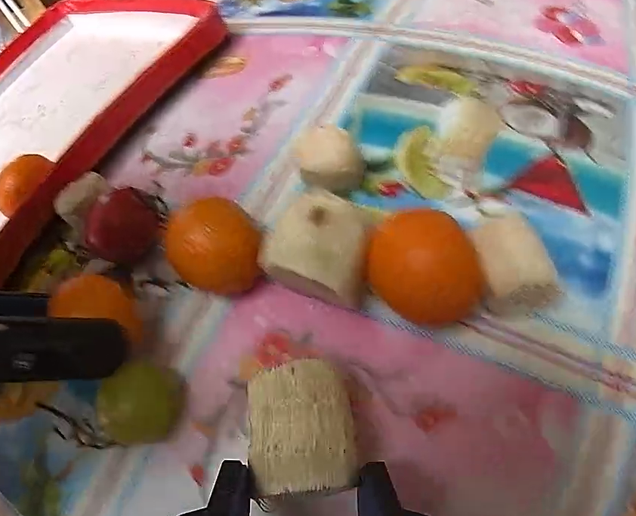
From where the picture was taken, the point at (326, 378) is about 12.8 cm away.
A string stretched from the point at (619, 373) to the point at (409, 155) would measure 11.5 cm.
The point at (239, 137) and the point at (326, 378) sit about 13.2 cm from each other.
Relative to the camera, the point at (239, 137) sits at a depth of 21.5 cm.
